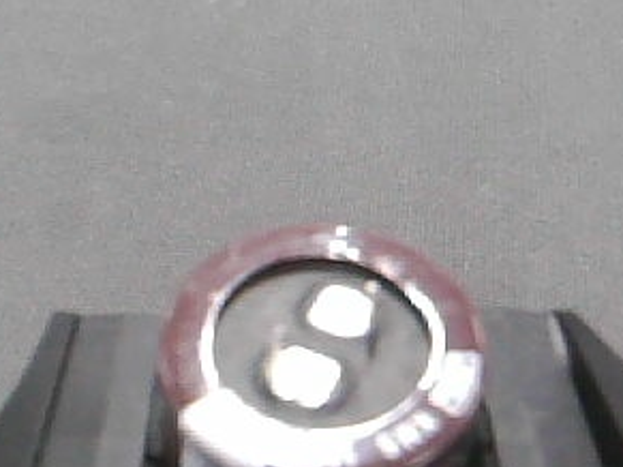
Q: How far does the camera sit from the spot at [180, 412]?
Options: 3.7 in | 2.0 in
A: 3.7 in
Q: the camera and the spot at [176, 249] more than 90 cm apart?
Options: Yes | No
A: No
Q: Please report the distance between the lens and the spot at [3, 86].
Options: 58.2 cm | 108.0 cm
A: 58.2 cm
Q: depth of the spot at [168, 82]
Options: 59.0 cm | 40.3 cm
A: 59.0 cm
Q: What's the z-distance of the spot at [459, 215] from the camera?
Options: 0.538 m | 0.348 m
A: 0.538 m
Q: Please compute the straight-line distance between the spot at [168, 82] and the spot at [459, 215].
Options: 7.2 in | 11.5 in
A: 7.2 in
